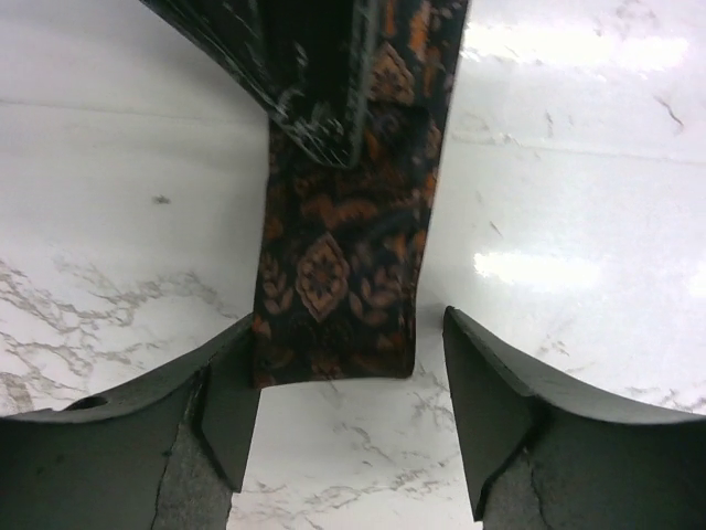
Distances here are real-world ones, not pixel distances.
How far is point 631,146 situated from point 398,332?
0.307 feet

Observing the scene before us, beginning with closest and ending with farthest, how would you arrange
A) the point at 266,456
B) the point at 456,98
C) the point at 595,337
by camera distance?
the point at 456,98 → the point at 595,337 → the point at 266,456

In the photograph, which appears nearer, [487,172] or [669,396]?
[487,172]

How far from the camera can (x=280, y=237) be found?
0.121 m

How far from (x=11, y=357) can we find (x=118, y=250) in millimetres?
67

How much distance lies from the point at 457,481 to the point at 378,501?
0.110ft

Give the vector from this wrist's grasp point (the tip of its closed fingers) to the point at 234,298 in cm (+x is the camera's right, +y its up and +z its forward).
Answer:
(-4.3, 0.7, 0.5)

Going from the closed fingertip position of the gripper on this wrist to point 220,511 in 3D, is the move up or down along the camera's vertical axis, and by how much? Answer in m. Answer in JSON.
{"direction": "down", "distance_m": 0.037}

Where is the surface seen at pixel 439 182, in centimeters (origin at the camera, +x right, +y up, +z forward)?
(2.6, 2.7, 13.9)

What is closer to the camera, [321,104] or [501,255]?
[321,104]

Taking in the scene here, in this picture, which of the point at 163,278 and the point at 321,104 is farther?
the point at 163,278

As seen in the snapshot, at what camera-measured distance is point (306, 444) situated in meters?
0.172

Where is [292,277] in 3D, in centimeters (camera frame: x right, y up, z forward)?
(-1.8, -0.3, 11.9)

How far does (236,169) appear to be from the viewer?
0.141 meters

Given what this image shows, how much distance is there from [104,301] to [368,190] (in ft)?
0.359

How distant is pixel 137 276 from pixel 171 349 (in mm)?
30

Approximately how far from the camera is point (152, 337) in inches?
6.33

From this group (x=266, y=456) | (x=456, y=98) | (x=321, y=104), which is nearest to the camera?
(x=321, y=104)

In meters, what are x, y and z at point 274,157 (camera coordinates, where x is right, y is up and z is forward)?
(-0.025, 0.032, 0.126)

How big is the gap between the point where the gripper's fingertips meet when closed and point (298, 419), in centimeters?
5.0

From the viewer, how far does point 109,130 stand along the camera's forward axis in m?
0.139

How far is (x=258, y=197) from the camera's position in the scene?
0.470 feet

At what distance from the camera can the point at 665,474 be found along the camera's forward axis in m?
0.047

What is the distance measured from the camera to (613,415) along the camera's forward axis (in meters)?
0.064

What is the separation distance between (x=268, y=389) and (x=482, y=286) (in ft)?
0.289

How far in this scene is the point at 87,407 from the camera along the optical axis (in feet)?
0.235

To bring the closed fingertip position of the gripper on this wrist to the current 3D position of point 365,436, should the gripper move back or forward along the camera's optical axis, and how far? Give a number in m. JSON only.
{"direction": "forward", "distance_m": 0.020}
